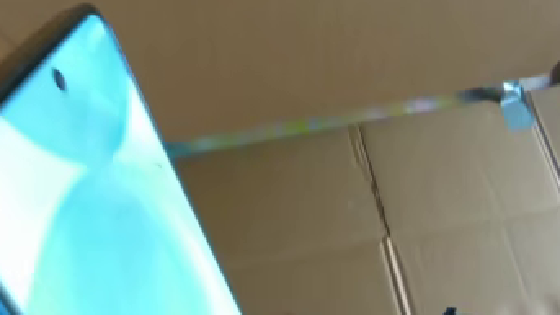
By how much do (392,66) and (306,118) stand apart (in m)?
0.189

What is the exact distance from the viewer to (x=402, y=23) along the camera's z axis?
72.0 centimetres

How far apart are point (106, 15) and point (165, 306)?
1.666ft

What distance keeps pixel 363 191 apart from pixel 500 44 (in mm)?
321

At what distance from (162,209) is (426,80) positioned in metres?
0.870

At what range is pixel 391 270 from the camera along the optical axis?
950 millimetres

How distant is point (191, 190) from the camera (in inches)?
38.26

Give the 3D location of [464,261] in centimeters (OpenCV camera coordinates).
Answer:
(30.5, 17.7, 96.0)

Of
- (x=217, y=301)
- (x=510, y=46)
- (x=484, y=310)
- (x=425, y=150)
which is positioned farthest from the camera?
(x=425, y=150)

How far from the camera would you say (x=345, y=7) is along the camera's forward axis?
25.40 inches

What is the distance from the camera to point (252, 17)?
61.6cm

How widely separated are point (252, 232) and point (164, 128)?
0.827 feet

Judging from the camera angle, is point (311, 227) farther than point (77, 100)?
Yes

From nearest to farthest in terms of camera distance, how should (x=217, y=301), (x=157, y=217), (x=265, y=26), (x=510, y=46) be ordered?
(x=157, y=217) < (x=217, y=301) < (x=265, y=26) < (x=510, y=46)

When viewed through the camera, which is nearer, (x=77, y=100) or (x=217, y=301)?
(x=77, y=100)

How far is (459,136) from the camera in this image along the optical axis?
102.2cm

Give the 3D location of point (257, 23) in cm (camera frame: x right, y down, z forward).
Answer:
(-2.9, -15.8, 63.1)

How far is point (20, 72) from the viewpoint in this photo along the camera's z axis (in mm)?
67

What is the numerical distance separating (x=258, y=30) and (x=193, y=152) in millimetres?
394

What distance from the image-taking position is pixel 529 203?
99.3 centimetres

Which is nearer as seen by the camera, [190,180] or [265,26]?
[265,26]

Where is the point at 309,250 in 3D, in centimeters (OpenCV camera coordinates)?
(4.7, 16.3, 95.2)

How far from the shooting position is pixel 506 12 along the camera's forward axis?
29.82 inches
